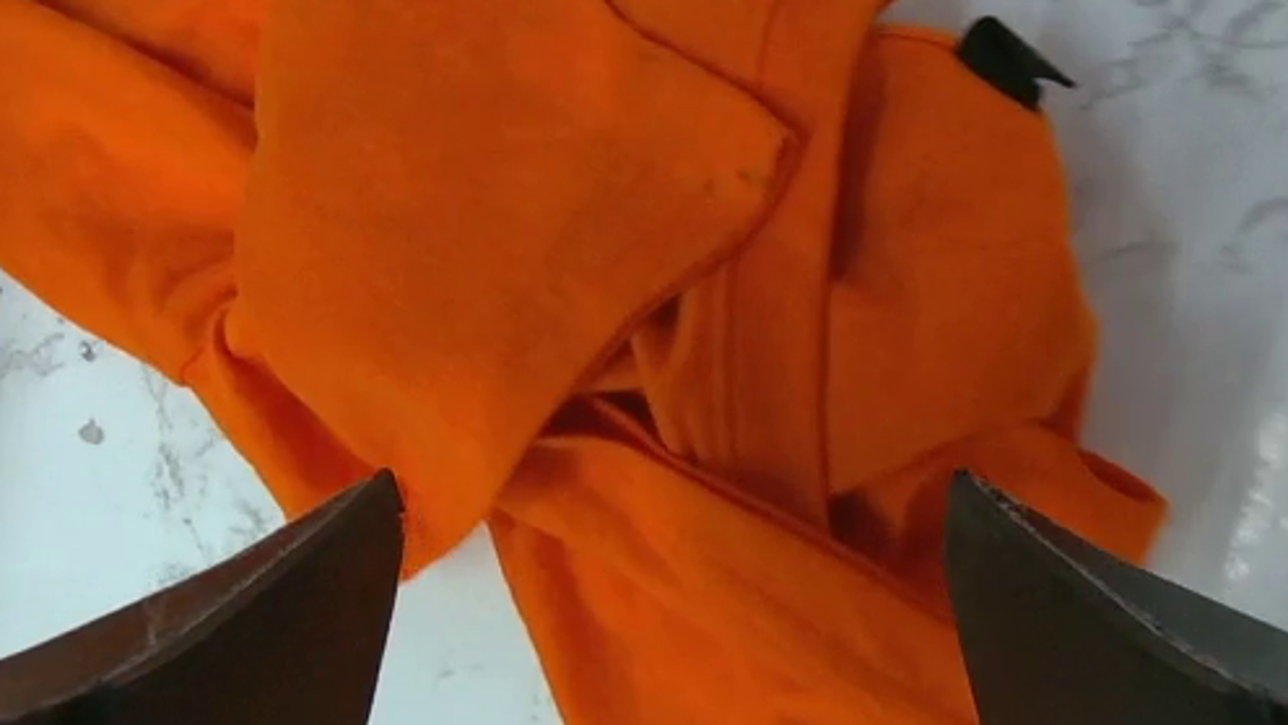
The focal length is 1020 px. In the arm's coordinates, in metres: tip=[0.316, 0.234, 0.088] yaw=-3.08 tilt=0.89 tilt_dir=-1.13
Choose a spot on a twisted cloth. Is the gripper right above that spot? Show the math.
Twisted cloth: at (510, 180)
Going straight down, the gripper lands at: (754, 470)
Gap right in the image ~ -0.053 m
Gap up in the image ~ 0.054 m
Image right, in the arm's axes = (cos(yaw), sin(yaw)) = (cos(-3.08), sin(-3.08)) = (-0.998, -0.062)
Image up, in the arm's axes = (-sin(yaw), cos(yaw)) = (0.062, -0.998)
Move = gap right * image right + gap up * image up = -0.053 * (-0.998, -0.062) + 0.054 * (0.062, -0.998) = (0.056, -0.051) m
Goal = tip + move = (0.316, 0.234) + (0.056, -0.051) = (0.372, 0.183) m
Length of the move = sqrt(0.056**2 + (-0.051)**2) = 0.076 m
Lined up (within 0.02 m)? 0.076 >= 0.02, so no
